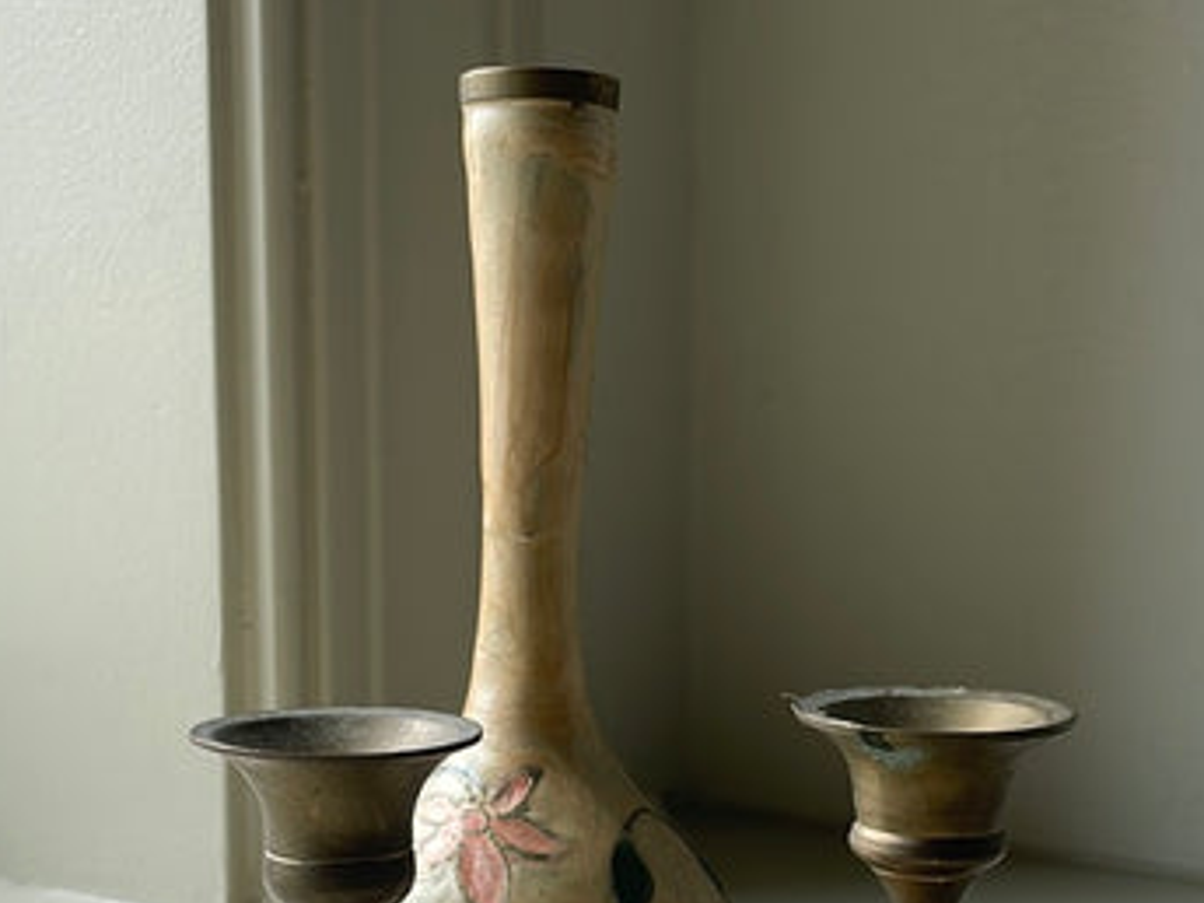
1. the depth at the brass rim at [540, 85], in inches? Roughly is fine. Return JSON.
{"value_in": 22}
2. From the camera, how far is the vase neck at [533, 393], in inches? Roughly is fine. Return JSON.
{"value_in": 22}
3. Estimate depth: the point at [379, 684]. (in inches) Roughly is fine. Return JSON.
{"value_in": 27}
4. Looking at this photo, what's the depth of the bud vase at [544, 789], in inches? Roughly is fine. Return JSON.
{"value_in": 22}
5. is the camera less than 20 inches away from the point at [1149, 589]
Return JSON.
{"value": false}
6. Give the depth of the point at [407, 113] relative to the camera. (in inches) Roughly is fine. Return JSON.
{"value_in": 27}
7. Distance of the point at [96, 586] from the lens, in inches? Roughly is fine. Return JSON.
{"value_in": 27}
